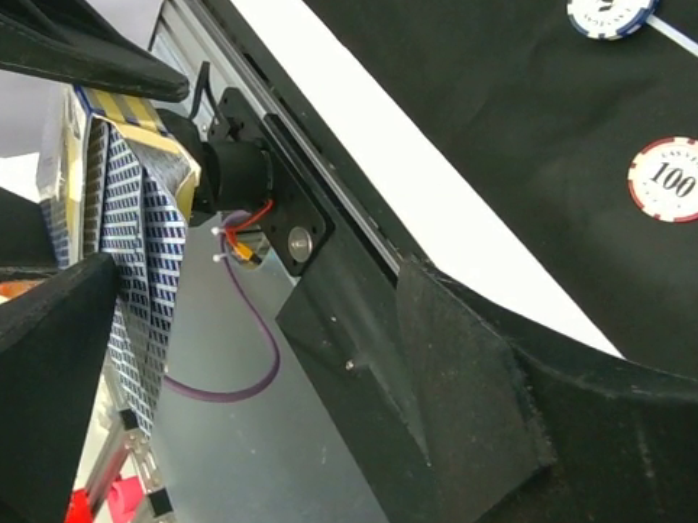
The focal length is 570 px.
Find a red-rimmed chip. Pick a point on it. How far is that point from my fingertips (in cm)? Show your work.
Where the fingertips would meet: at (257, 266), depth ≈ 14.9 cm
Red-rimmed chip: at (675, 178), depth ≈ 26.5 cm
Forward = object depth - fingertip depth = 26.5 - 14.9 = 11.6 cm
Right of the fingertips ≈ 19.4 cm
Down from the fingertips ≈ -2.6 cm
Straight-line distance = sqrt(forward^2 + right^2 + down^2) = sqrt(11.6^2 + 19.4^2 + (-2.6)^2) = 22.8 cm
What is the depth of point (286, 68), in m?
0.511
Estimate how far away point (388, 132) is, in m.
0.414
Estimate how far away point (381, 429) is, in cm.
42.7
